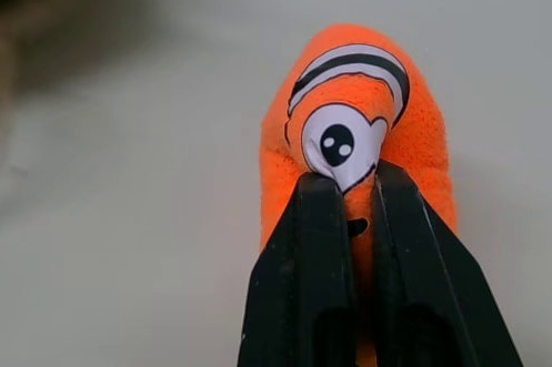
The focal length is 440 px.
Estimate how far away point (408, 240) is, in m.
0.07
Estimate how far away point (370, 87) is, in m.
0.09
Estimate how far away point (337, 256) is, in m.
0.07
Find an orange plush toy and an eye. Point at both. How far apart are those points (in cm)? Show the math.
Orange plush toy: at (354, 105), depth ≈ 8.9 cm
Eye: at (340, 139), depth ≈ 8.7 cm
Gap across the image ≈ 0.7 cm
Depth gap = 8.9 - 8.7 = 0.2 cm
Straight-line distance = sqrt(gap across the image^2 + depth gap^2) = sqrt(0.7^2 + 0.2^2) = 0.7 cm
